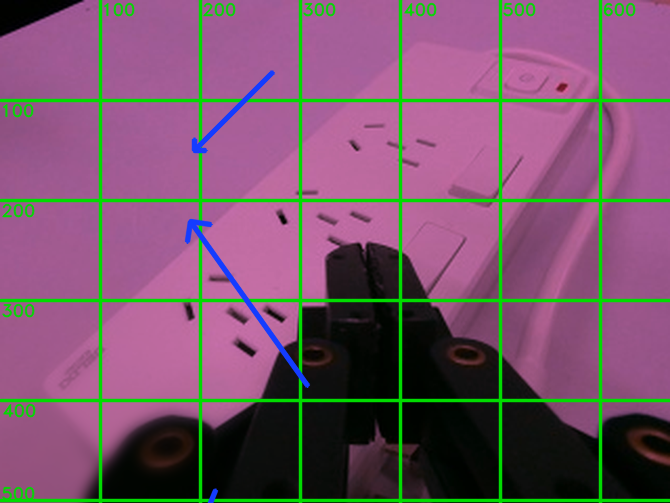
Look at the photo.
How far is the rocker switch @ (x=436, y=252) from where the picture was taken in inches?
The distance between the lens and the rocker switch @ (x=436, y=252) is 5.3 in.

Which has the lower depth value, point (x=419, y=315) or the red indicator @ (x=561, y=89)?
For point (x=419, y=315) versus the red indicator @ (x=561, y=89), closer to the camera is point (x=419, y=315).

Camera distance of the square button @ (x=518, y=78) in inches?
The square button @ (x=518, y=78) appears at a camera distance of 7.3 in.

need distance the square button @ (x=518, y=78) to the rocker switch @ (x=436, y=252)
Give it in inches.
A straight line from the square button @ (x=518, y=78) to the rocker switch @ (x=436, y=252) would be 3.9 in long.

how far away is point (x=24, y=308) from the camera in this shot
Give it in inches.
Point (x=24, y=308) has a depth from the camera of 6.8 in.

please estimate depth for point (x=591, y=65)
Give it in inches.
The distance between the lens and point (x=591, y=65) is 9.3 in.

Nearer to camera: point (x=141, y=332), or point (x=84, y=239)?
Looking at point (x=141, y=332) and point (x=84, y=239), the camera sits closer to point (x=141, y=332).

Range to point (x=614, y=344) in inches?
From where the picture was taken, point (x=614, y=344) is about 5.4 in away.

